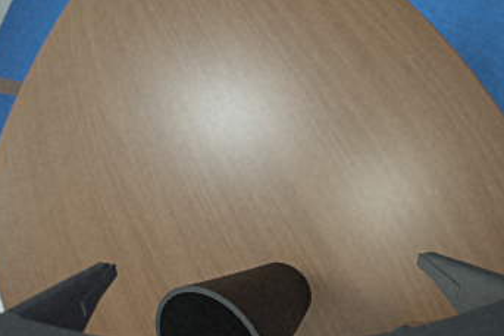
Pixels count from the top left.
How far is the fingertip position from the cup? Roughly is fine.
about 2 inches
